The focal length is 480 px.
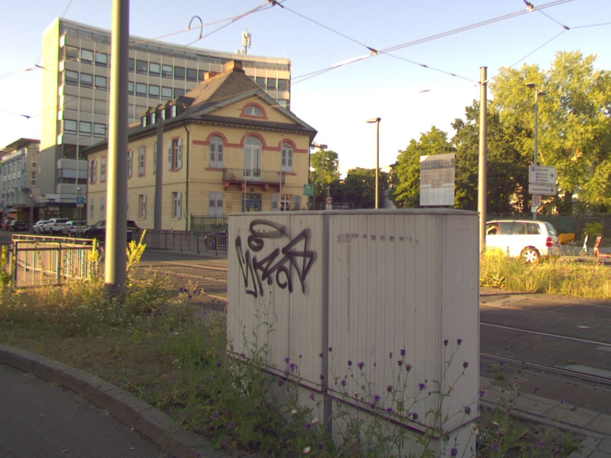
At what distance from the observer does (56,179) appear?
68.5 m

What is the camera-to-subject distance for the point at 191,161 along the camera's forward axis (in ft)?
121

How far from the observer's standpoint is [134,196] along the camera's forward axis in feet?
150

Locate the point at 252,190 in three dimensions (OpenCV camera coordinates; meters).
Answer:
(-4.08, -2.97, 38.57)

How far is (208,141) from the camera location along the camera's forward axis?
37359 mm

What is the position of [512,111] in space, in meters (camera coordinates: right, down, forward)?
(24.03, -13.34, 53.70)

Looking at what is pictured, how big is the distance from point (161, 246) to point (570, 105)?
51.3m

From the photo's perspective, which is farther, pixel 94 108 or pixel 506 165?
pixel 94 108

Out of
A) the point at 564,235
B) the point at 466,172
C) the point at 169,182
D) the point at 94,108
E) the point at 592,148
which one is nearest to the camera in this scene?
the point at 564,235

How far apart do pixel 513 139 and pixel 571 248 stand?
5157 cm

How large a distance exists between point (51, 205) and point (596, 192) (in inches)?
2610

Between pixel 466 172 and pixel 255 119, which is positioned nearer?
pixel 255 119

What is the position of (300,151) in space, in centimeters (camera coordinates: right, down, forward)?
(-36, -625, 4002)

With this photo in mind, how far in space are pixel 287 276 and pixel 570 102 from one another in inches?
2137

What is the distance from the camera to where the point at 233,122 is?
3766 centimetres

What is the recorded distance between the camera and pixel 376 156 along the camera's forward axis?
15.4 m

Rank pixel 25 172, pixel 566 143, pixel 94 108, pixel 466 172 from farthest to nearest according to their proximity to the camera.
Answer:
1. pixel 25 172
2. pixel 94 108
3. pixel 466 172
4. pixel 566 143

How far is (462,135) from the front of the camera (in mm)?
60769

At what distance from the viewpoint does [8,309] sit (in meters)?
7.25

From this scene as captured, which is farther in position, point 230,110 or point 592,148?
point 592,148

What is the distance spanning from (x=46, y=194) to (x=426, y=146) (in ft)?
186

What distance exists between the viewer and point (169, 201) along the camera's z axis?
3976cm

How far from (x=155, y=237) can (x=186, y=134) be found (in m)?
15.0
